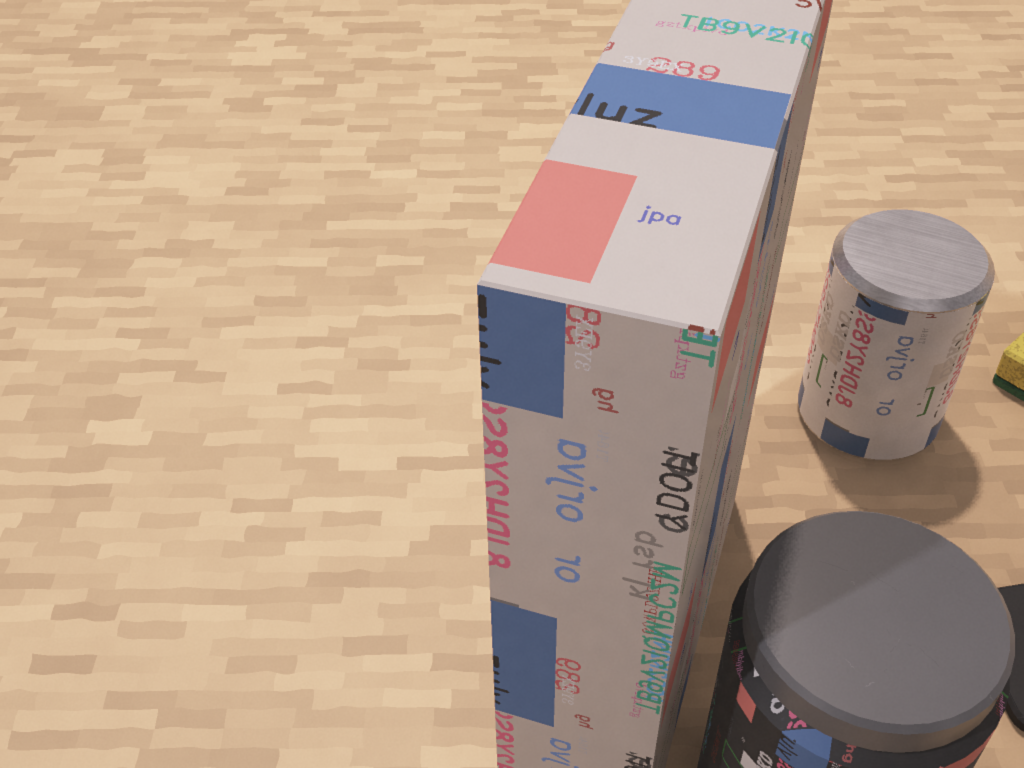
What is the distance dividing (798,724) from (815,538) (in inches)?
2.41

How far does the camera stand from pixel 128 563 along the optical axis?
0.57 metres

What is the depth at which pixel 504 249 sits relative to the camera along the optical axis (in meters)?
0.26

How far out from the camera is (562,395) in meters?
0.27

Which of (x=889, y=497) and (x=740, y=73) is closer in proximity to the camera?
(x=740, y=73)

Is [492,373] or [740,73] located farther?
[740,73]

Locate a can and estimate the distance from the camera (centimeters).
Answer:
(892, 332), 54.1 centimeters

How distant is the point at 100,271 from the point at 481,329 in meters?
0.52

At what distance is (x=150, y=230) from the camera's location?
2.451ft

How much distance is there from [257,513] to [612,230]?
0.37 metres

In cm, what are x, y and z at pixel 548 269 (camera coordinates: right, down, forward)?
(0.8, -2.5, 25.9)

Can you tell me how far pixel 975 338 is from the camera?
26.37 inches

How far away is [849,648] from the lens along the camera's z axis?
0.36m

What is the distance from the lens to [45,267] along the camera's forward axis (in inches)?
28.45

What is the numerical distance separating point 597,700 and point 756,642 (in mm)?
52

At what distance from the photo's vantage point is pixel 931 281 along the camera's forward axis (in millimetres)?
537

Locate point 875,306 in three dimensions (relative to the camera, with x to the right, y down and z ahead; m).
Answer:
(0.165, -0.035, 0.537)
